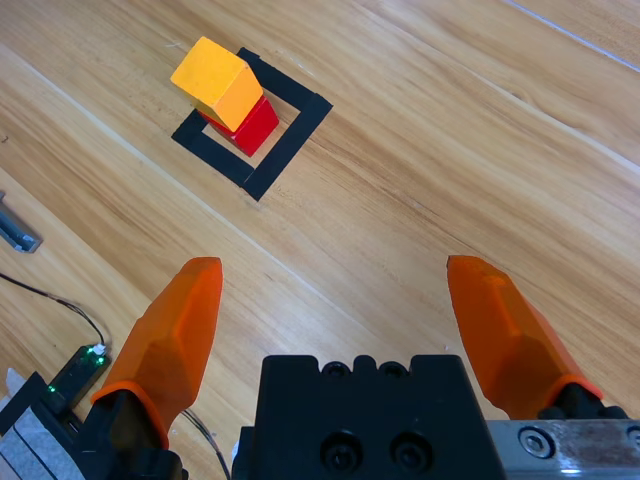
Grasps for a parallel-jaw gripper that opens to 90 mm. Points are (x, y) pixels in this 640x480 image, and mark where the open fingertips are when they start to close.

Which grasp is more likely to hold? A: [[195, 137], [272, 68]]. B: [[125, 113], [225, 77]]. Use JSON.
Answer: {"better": "A", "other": "finger_hits_object"}

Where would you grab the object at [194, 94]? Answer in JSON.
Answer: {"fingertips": [[197, 127], [256, 67]]}

